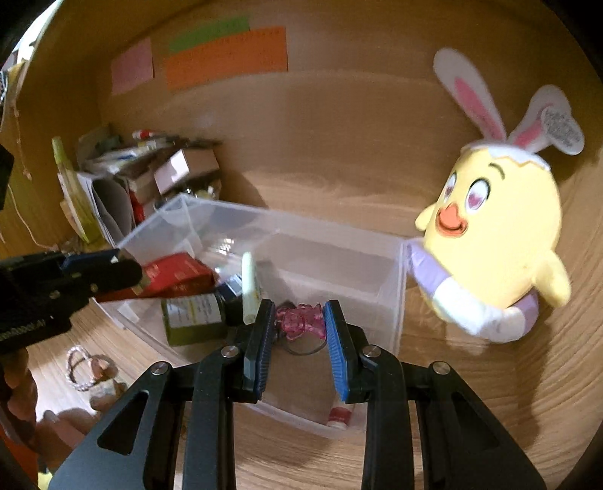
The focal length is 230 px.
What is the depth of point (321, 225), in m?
0.206
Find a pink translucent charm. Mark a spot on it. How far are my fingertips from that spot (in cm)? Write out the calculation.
Where the fingertips would meet: at (299, 314), depth ≈ 12.9 cm
Pink translucent charm: at (300, 320), depth ≈ 12.8 cm
Forward = object depth − fingertip depth = 12.8 − 12.9 = -0.1 cm
Right of the fingertips ≈ 0.1 cm
Down from the fingertips ≈ 0.4 cm
Straight-line distance = √(forward² + right² + down²) = √((-0.1)² + 0.1² + 0.4²) = 0.4 cm
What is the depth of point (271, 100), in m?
0.248
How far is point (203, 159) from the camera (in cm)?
29.7
